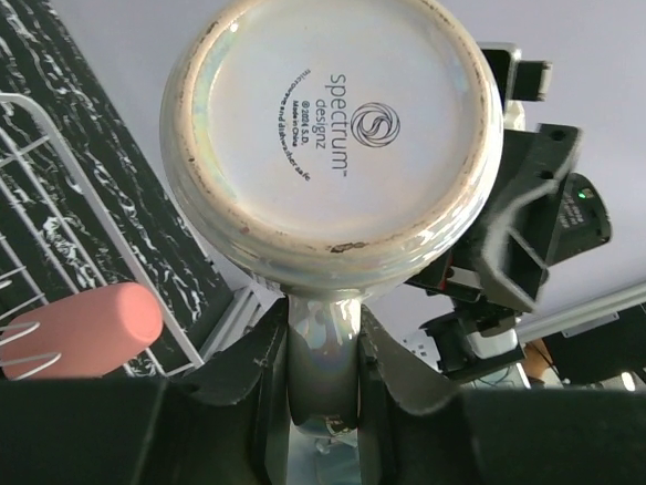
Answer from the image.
depth to point [501, 360]: 52.5 cm
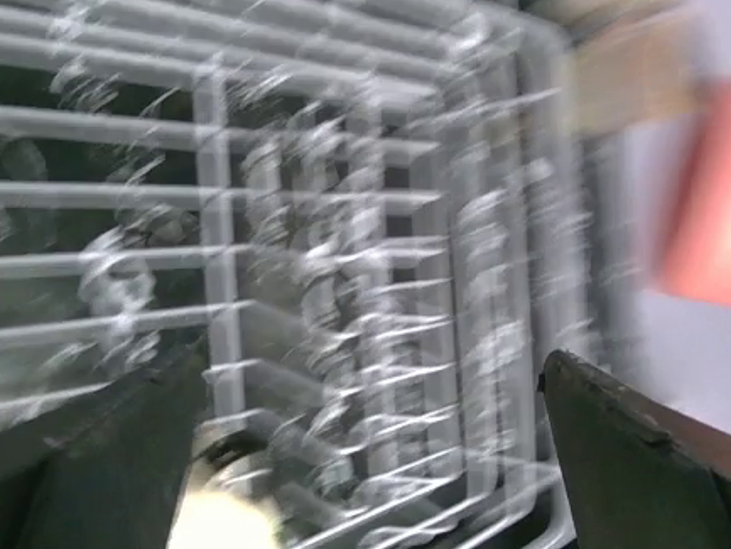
depth to point [53, 250]: 30.8 cm
